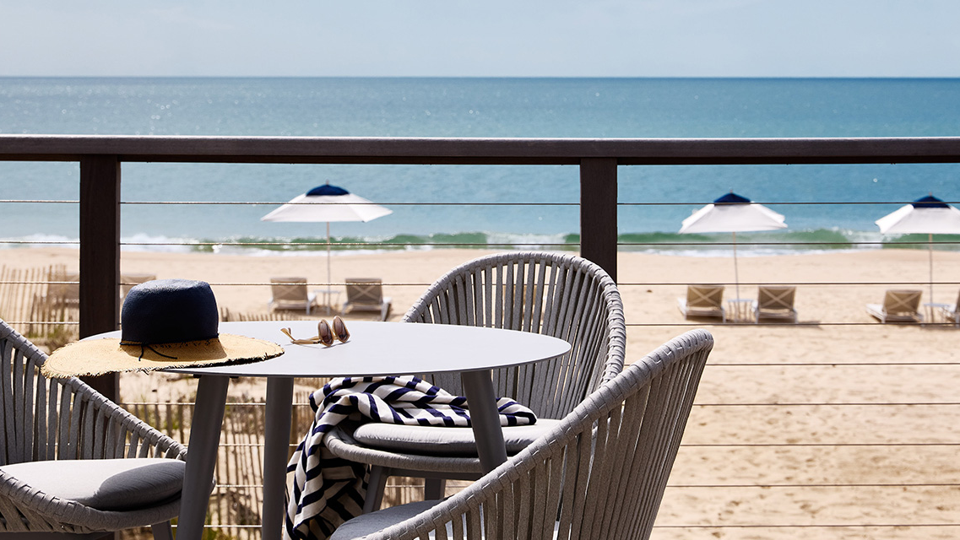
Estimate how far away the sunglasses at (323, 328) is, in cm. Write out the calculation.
Edge pixels: (291, 340), (347, 328)
Real size ≈ 11.4 cm
Apparent size = √((347 − 291)² + (340 − 328)²) = 57 px
Focal length ≈ 2210 px
Distance = focal length × real size / apparent size = 2210 × 11.4 / 57 = 442.0 cm
